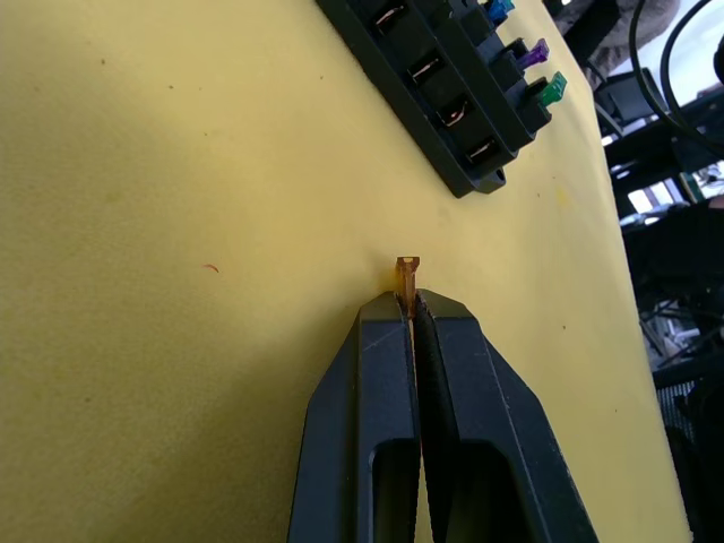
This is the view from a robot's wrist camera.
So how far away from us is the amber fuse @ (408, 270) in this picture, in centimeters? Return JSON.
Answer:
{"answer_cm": 10.6}
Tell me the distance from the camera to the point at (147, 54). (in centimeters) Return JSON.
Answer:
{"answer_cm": 8.6}
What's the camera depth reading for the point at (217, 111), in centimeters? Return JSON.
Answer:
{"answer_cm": 9.3}
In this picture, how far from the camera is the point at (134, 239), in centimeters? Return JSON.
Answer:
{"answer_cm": 7.2}
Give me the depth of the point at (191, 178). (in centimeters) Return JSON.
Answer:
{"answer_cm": 8.3}
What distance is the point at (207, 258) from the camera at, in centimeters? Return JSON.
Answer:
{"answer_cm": 7.9}
